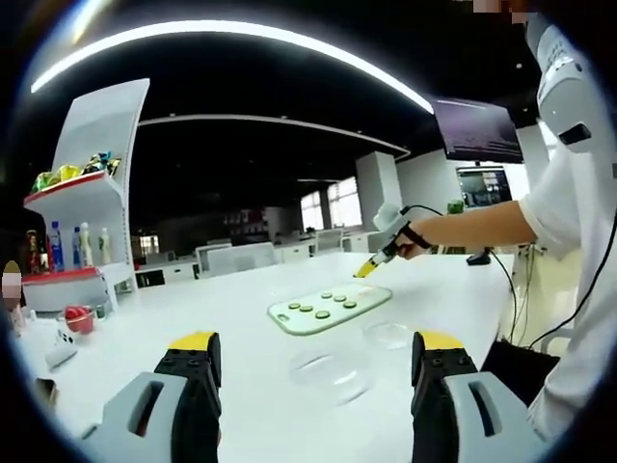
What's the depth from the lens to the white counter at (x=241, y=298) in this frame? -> About 0.611 m.
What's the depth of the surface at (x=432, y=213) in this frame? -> About 4.317 m.
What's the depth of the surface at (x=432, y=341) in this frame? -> About 0.081 m.
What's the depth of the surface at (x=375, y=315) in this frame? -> About 0.377 m.
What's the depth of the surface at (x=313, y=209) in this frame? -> About 5.258 m.
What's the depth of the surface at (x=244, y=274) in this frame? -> About 1.056 m.
